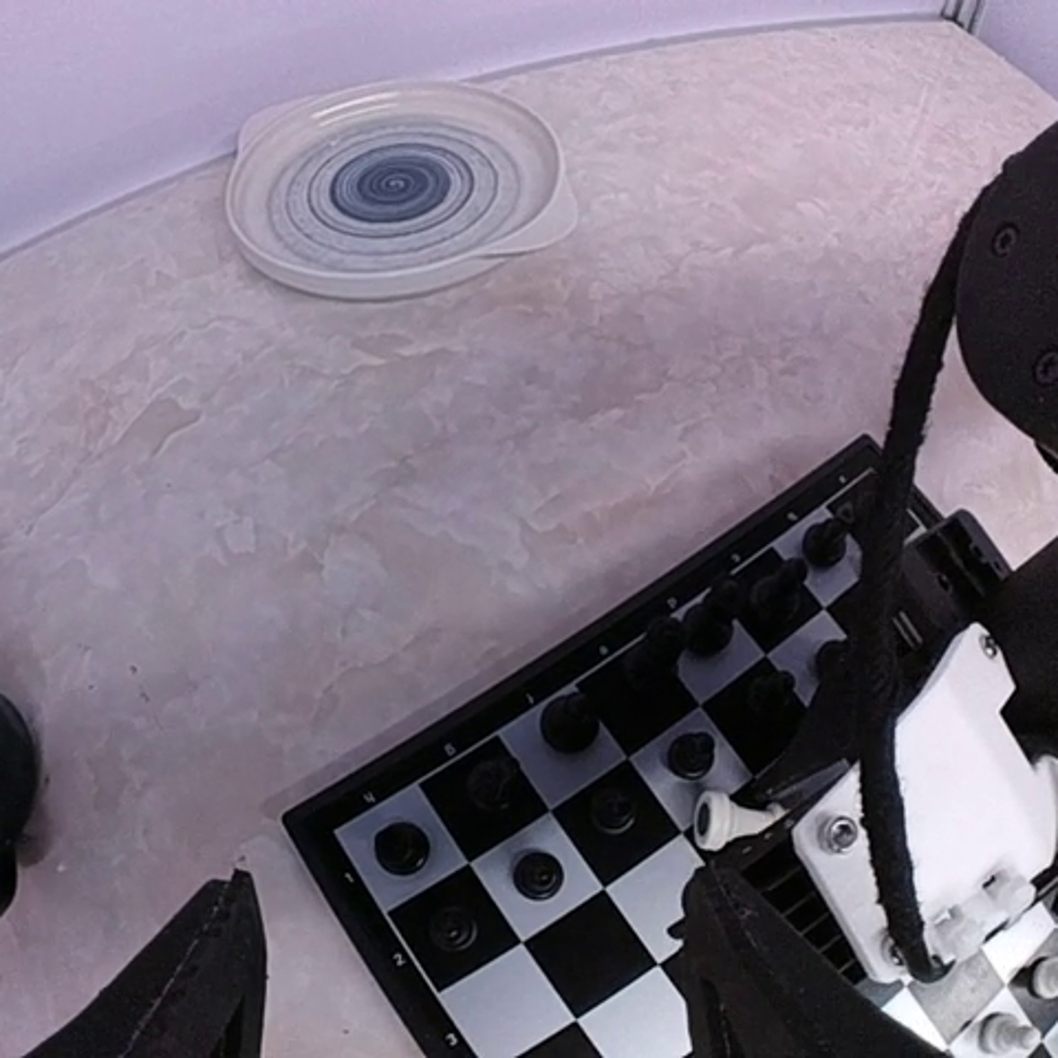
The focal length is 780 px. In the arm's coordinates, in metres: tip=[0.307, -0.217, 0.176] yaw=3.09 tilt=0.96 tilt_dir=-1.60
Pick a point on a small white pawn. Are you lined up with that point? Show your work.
Small white pawn: pixel (1054, 975)
Spot straight below the gripper: (485, 921)
Error right in the picture ≈ 0.206 m
Error up in the picture ≈ -0.052 m
Picture right, in the arm's axes = (cos(yaw), sin(yaw)) = (cos(3.09), sin(3.09)) = (-0.999, 0.052)
Picture up, in the arm's axes = (-sin(yaw), cos(yaw)) = (-0.052, -0.999)
Move = error right · picture right + error up · picture up = 0.206 · (-0.999, 0.052) + (-0.052) · (-0.052, -0.999) = (-0.203, 0.063) m
Target = tip + move = (0.307, -0.217) + (-0.203, 0.063) = (0.104, -0.154) m
Distance to move = √((-0.203)² + 0.063²) = 0.213 m
Lined up (within 0.02 m)? 0.213 ≥ 0.02, so no
